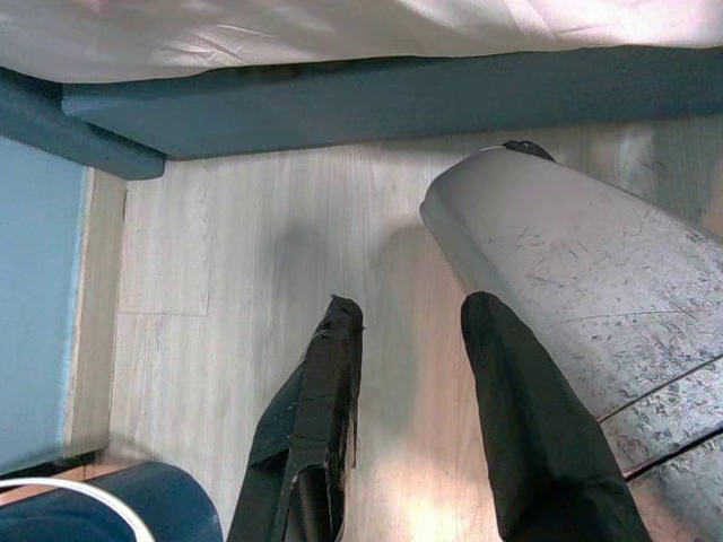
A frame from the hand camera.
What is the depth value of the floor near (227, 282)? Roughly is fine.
From the viewpoint of this photo, the floor near (227, 282) is 66 cm away.

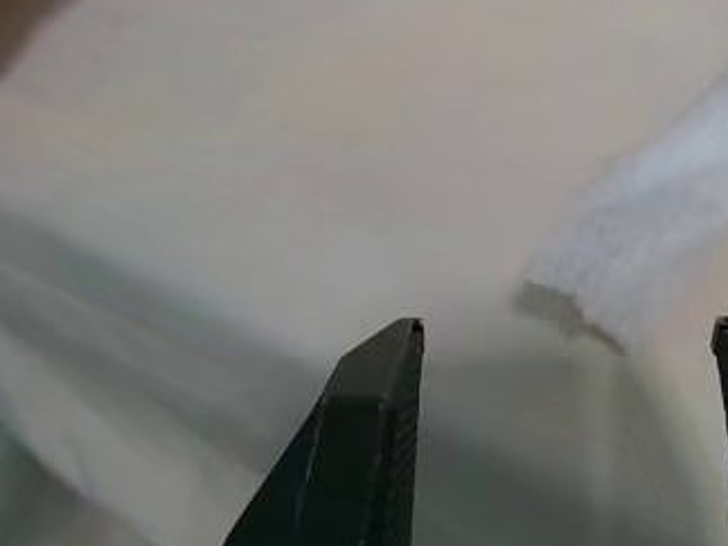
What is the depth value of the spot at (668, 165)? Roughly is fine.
From the viewpoint of this photo, the spot at (668, 165) is 19 cm away.

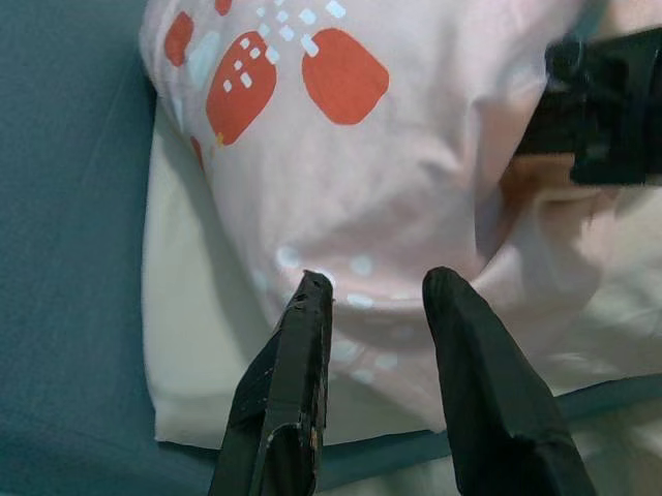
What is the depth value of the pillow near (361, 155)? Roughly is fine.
From the viewpoint of this photo, the pillow near (361, 155) is 20 cm away.

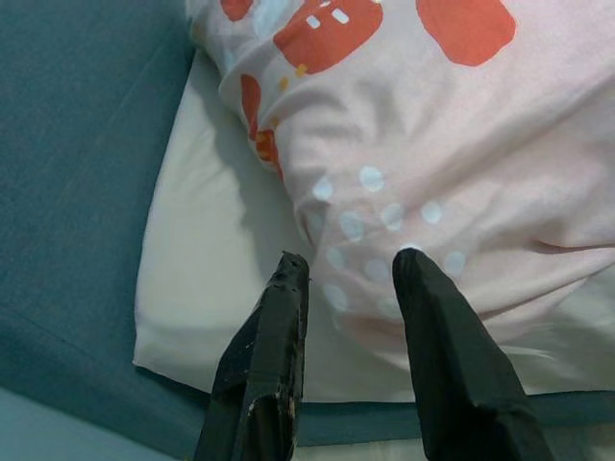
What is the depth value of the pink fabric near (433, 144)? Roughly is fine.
From the viewpoint of this photo, the pink fabric near (433, 144) is 17 cm away.

